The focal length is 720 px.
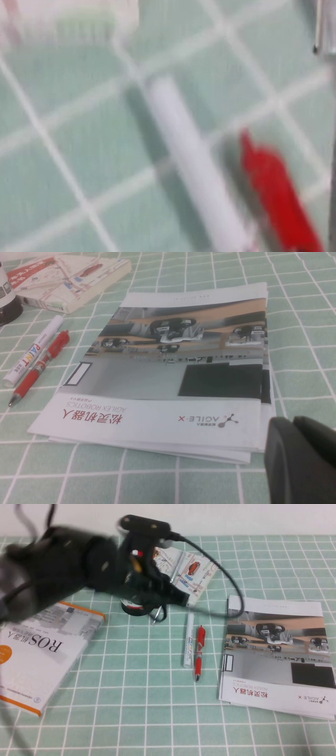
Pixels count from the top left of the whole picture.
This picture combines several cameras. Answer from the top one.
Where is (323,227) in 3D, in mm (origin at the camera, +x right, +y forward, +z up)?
(65, 318, -43)

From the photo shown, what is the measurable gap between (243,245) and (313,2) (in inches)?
5.18

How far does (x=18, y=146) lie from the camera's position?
30.6cm

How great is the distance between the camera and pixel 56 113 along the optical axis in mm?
315

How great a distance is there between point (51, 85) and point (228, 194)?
90 mm

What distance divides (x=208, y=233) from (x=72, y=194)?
5.9cm

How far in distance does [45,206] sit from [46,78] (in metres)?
0.059

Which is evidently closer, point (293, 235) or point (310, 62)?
point (293, 235)

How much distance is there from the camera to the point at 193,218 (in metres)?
0.308

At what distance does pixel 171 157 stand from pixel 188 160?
0.43 inches

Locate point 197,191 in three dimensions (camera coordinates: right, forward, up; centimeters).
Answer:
(1.2, 30.5, -2.7)

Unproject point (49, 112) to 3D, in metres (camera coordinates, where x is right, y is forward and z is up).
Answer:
(-0.051, 0.314, 0.006)

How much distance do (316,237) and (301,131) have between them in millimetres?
51

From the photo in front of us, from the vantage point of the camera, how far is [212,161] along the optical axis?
309mm

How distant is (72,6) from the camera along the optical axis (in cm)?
32.8

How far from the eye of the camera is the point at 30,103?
12.36 inches

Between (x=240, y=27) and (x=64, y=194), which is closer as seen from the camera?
(x=64, y=194)

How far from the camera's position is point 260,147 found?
0.326 meters

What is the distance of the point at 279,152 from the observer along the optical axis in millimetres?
327

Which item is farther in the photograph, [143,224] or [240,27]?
[240,27]

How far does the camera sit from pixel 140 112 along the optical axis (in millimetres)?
323
